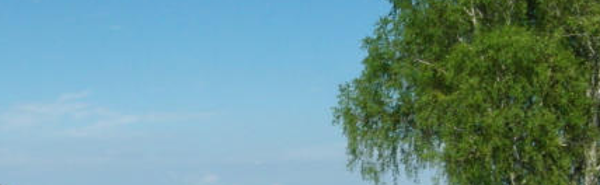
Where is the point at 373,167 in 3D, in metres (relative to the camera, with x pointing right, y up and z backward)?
(2.68, -2.75, -37.57)

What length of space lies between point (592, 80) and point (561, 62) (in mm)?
2576

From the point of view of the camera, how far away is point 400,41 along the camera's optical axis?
37108mm

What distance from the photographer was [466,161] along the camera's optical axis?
33071 millimetres

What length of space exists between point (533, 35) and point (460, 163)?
466cm

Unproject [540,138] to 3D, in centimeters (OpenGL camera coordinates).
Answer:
(736, -141, -3182)

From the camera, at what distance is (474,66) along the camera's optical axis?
108 feet

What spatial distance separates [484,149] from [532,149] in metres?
1.44

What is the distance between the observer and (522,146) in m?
32.4

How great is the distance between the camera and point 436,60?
119ft

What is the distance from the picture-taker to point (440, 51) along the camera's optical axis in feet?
118

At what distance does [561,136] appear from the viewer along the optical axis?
108ft

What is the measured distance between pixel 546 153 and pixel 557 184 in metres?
1.02

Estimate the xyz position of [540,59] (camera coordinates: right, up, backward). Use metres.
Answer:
(7.51, 1.02, -32.58)

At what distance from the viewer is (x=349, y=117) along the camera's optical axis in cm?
3748

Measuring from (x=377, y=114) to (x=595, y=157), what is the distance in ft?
25.3

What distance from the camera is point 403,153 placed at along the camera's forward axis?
121 feet

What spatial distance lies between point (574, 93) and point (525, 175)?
2.99 m
